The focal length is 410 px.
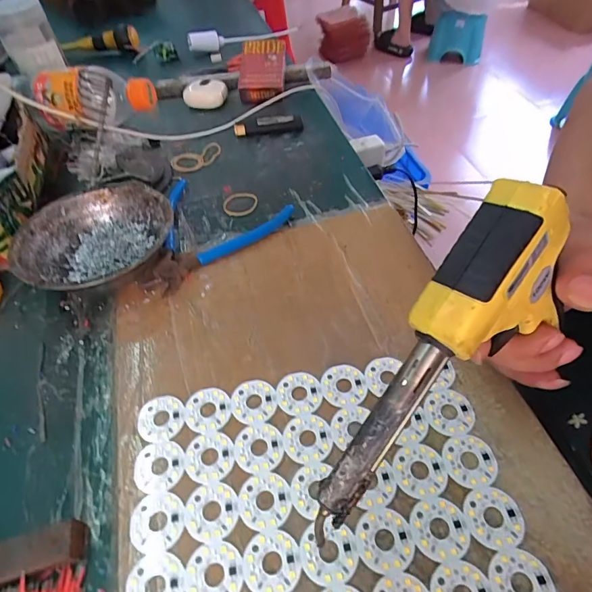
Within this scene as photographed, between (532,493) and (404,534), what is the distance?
0.256 ft

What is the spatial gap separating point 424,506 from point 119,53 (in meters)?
0.77

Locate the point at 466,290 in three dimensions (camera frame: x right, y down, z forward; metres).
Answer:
(0.071, -0.002, 0.173)

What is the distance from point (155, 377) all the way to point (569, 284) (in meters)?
0.26

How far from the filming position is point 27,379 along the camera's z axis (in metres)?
0.30

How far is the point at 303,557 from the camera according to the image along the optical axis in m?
0.22

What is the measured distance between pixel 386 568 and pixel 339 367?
0.12m

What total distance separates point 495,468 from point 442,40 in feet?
9.23

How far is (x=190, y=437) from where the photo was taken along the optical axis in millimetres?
263

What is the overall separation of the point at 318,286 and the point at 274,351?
70 millimetres

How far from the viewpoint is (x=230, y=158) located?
47.6cm

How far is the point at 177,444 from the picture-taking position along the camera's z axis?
0.856 ft

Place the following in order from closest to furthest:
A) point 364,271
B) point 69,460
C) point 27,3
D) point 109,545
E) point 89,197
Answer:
point 109,545
point 69,460
point 364,271
point 89,197
point 27,3

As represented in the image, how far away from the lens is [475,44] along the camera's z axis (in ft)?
7.87

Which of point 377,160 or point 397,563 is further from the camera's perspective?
point 377,160

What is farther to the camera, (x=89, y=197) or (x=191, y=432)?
(x=89, y=197)

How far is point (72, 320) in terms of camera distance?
0.34 meters

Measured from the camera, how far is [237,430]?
0.870 ft

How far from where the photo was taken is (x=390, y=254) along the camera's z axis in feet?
1.17

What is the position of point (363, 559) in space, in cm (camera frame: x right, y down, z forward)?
(3.6, 13.9, 21.8)

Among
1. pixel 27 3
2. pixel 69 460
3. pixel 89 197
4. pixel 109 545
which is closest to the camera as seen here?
pixel 109 545

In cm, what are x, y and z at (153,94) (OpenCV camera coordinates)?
(-15.6, -22.1, 45.2)

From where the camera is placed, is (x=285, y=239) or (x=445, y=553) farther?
(x=285, y=239)
